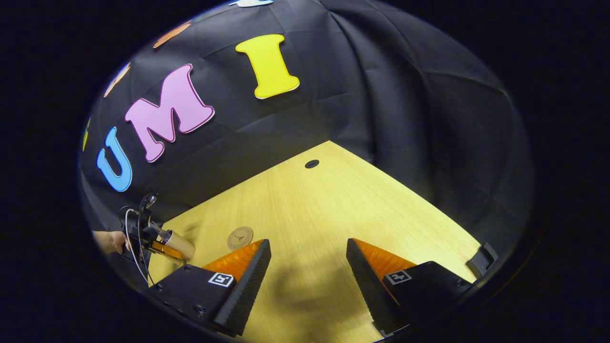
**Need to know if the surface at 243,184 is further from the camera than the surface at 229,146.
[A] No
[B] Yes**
[B]

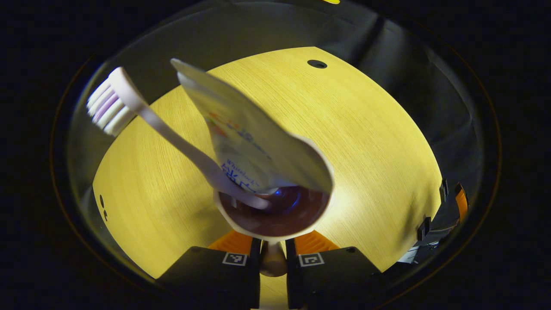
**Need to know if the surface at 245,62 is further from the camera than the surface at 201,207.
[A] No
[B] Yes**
[B]

